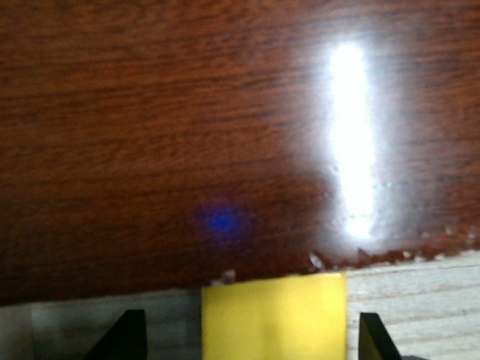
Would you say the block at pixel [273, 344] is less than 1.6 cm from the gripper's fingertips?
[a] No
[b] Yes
a
